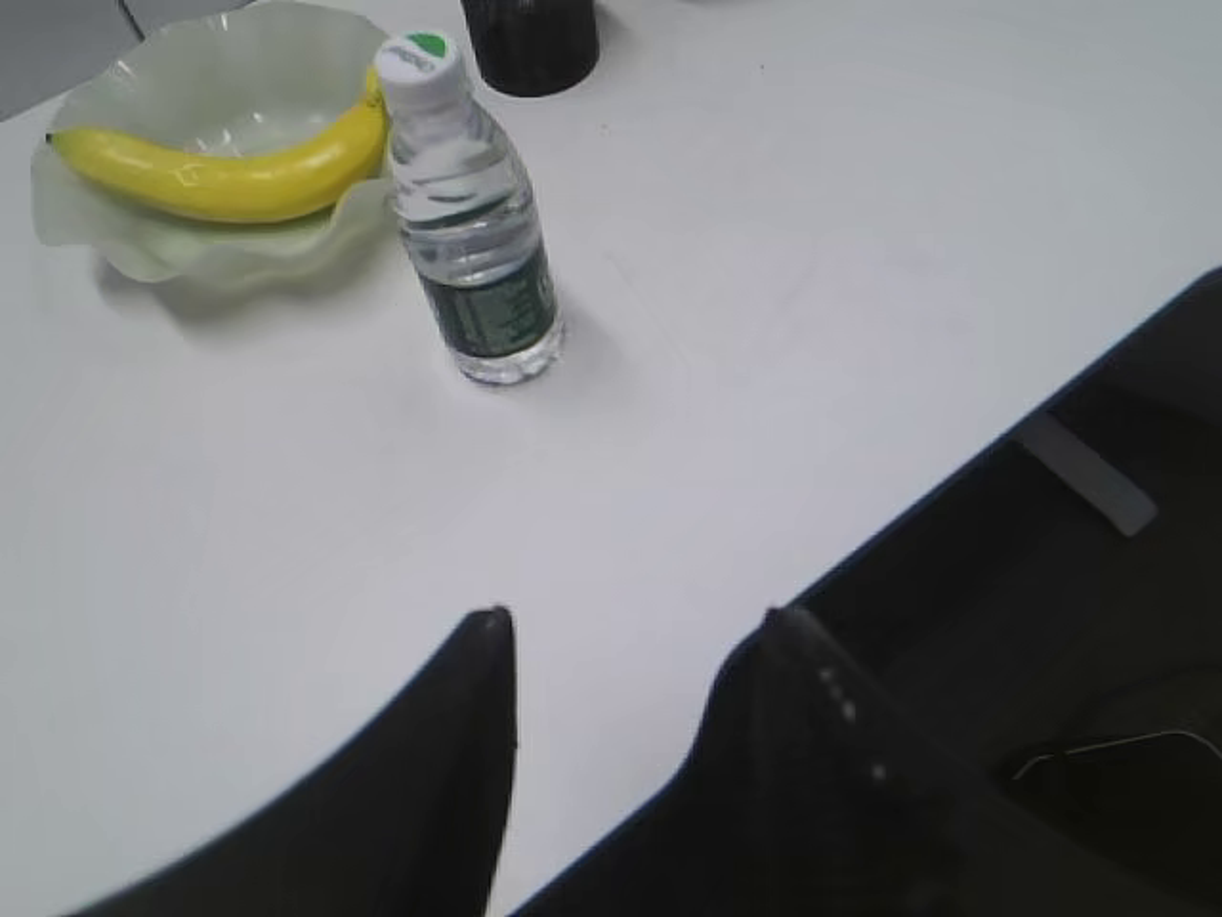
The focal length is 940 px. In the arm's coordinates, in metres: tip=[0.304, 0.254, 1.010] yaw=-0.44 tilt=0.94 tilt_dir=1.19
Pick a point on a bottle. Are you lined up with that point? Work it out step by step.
Bottle: at (464, 199)
Going straight down, the gripper lands at: (682, 906)
Offset right in the image ≈ -0.074 m
Offset up in the image ≈ 0.234 m
Image right, in the arm's axes = (cos(yaw), sin(yaw)) = (cos(-0.44), sin(-0.44)) = (0.905, -0.426)
Image up, in the arm's axes = (-sin(yaw), cos(yaw)) = (0.426, 0.905)
Move = offset right × image right + offset up × image up = -0.074 × (0.905, -0.426) + 0.234 × (0.426, 0.905) = (0.033, 0.243) m
New position = tip + move = (0.304, 0.254) + (0.033, 0.243) = (0.337, 0.497) m
Length of the move = √(0.033² + 0.243²) = 0.245 m
Lined up (within 0.02 m)? 0.245 ≥ 0.02, so no
